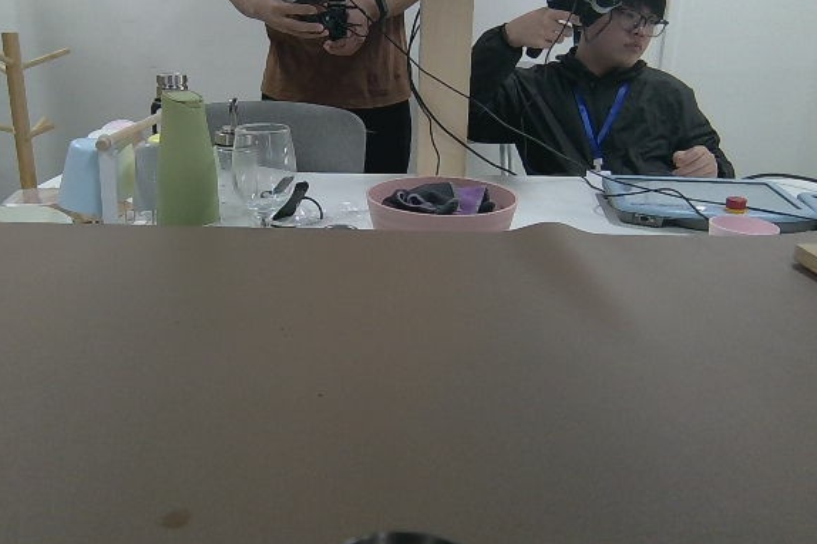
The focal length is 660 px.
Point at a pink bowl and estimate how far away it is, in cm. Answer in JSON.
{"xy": [385, 218], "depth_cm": 80.4}
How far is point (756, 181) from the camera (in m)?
1.216
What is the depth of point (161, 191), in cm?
75.2
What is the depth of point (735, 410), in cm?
38.6
